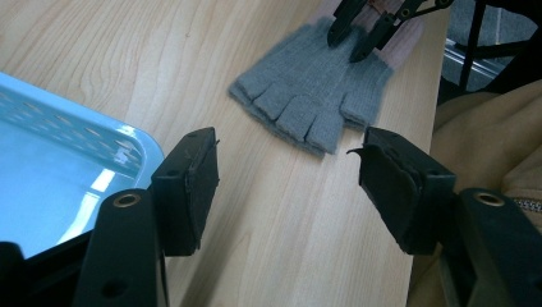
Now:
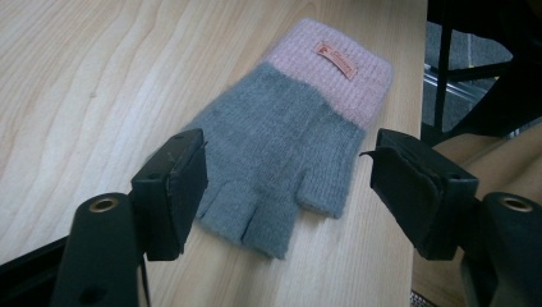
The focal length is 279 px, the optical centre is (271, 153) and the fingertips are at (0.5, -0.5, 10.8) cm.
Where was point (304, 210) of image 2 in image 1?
[346, 124]
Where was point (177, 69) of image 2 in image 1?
[248, 18]
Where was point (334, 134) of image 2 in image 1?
[369, 69]
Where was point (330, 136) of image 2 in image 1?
[366, 70]
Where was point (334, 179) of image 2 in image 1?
[368, 100]
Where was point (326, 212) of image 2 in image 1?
[362, 121]
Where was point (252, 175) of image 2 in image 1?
[314, 92]
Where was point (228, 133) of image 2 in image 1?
[296, 63]
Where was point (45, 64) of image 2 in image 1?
[152, 10]
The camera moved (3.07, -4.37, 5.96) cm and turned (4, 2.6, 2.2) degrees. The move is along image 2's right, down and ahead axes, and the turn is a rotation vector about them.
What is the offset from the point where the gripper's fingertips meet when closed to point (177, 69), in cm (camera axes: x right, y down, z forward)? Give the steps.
Match in image 1: (248, 18)
Lens distortion: small
Corrected for the turn = (248, 18) rotated by (-4, -2.6, -2.2) degrees = (231, 42)
Shift in x = 231 - 177 = 54 px
Pixels from centre = 231 - 271 = -40 px
Depth = (focal length * move right - pixels from centre * move ahead) / shift = (279 * 3.07 - (-40) * 5.96) / 54 = (856.53 - (-238.4)) / 54 = 1094.93 / 54 = 20.3 cm
Right of the camera = (x - centre x) * depth / focal length = (177 - 271) * 20.3 / 279 = -6.8 cm
Down from the camera = (y - centre y) * depth / focal length = (69 - 153) * 20.3 / 279 = -6.1 cm
Offset = (right, down, depth) - fingertips = (-6.8, -6.1, 20.3) - (0.5, -0.5, 10.8) = (-7.3, -5.6, 9.5) cm
Would closing now pinch that exact spot? no
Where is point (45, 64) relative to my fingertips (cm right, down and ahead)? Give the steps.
Match in image 1: (152, 10)
Lens distortion: small
Corrected for the turn = (152, 10) rotated by (-4, -2.6, -2.2) degrees = (136, 36)
Shift in x = 136 - 45 = 91 px
Pixels from centre = 136 - 271 = -135 px
Depth = (focal length * move right - pixels from centre * move ahead) / shift = (279 * 3.07 - (-135) * 5.96) / 91 = (856.53 - (-804.6)) / 91 = 1661.13 / 91 = 18.3 cm
Right of the camera: about -15.0 cm
Down from the camera: about -5.9 cm
Offset = (right, down, depth) - fingertips = (-15.0, -5.9, 18.3) - (0.5, -0.5, 10.8) = (-15.5, -5.4, 7.5) cm
Would closing now pinch that exact spot? no
